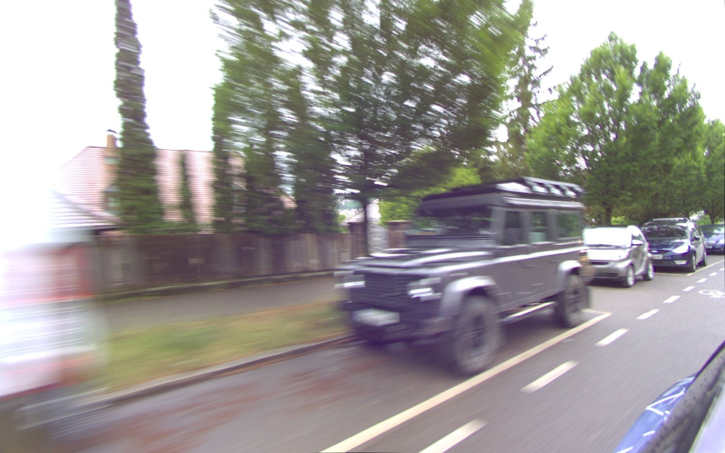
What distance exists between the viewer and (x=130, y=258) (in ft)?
25.4

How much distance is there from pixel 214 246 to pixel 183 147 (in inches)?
91.8

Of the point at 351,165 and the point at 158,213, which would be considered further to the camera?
the point at 158,213

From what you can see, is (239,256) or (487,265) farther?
(239,256)

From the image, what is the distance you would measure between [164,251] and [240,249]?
1.65 metres

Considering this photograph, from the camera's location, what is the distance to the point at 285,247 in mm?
9711

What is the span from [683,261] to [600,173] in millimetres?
4226

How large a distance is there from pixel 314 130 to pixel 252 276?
17.3 feet

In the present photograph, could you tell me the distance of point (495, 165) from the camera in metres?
17.0

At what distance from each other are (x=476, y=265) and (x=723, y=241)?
23143mm

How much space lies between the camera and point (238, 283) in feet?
28.9

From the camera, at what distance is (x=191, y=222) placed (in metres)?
8.69

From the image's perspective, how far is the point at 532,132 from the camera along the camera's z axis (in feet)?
56.7

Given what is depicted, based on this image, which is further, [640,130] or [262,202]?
[640,130]

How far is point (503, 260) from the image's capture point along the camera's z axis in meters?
4.43

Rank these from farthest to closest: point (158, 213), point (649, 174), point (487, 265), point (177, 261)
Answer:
point (649, 174) > point (177, 261) > point (158, 213) > point (487, 265)

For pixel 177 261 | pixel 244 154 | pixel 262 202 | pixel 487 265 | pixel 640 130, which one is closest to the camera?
pixel 487 265

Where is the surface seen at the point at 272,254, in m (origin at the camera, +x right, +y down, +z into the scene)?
(-2.16, 0.78, 9.48)

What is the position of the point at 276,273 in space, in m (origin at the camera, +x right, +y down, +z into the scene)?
(-2.07, 1.25, 9.55)

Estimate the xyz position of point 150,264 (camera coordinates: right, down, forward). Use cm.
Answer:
(-421, 83, 762)

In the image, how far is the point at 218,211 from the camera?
29.2 ft

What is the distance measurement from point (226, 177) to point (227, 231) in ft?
4.34

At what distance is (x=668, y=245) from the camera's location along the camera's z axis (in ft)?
40.3
